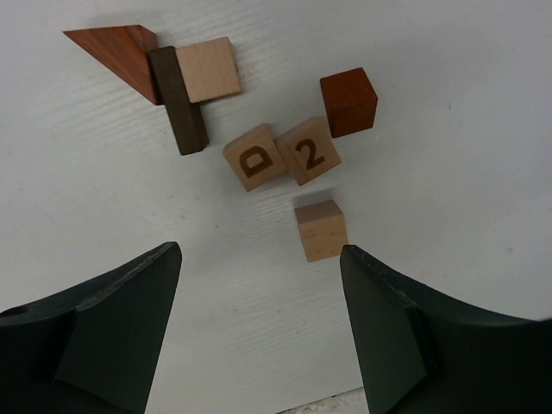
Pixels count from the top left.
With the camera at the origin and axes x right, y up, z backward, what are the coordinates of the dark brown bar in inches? [-2.1, 2.5, -7.5]
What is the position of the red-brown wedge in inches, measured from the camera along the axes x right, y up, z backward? [-3.3, 3.5, -7.0]
